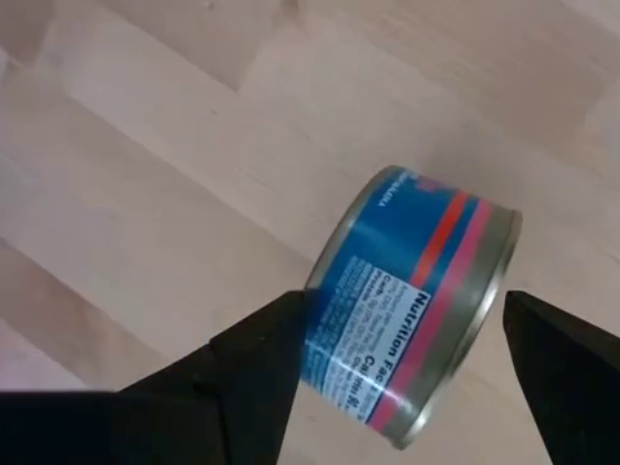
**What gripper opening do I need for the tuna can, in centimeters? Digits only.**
4

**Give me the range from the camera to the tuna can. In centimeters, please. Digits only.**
10

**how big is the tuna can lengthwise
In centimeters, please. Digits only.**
7

